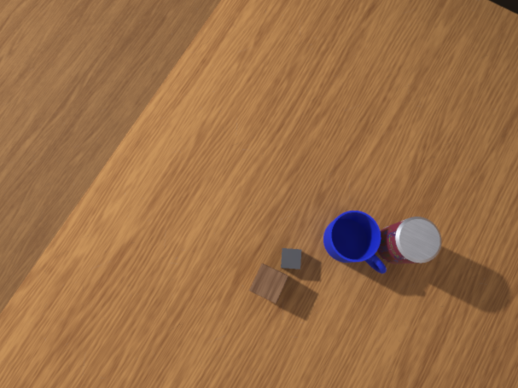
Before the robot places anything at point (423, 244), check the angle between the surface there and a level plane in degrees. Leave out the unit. 0
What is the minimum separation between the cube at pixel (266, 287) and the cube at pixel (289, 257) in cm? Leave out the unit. 0.6
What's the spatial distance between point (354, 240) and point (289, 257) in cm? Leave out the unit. 12.0
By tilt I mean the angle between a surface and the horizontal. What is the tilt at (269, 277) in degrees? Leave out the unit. 0
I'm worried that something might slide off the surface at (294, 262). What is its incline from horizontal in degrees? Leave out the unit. 0
